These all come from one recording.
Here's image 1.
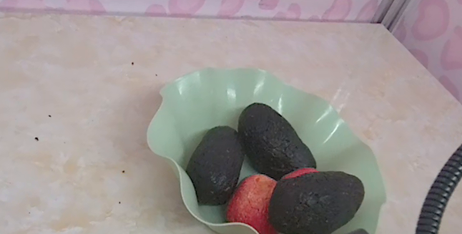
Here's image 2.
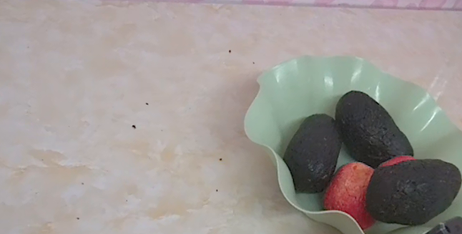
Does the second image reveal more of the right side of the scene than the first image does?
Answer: No
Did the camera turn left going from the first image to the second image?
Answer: Yes
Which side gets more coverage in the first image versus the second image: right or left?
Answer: Right
